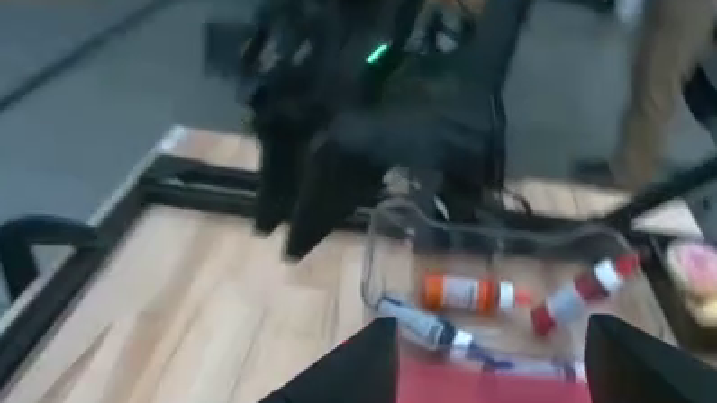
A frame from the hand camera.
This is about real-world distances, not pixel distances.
[request] Compute the norm of the vector from point 54,333 to point 577,90.
[reply] 3.42 meters
[request] how far away is point 18,26 from the camera in this shot
[reply] 3.72 meters
[request] Tell me how far into the scene point 609,355 sits, measured from the camera.
[reply] 0.09 meters
[request] does the camera sit more than 6 meters from point 577,90
[reply] No
[request] From this vantage point, how far off is point 2,179?
[reply] 2.39 meters
[request] In this picture, how far from the camera is point 54,333?
[reply] 0.56 meters
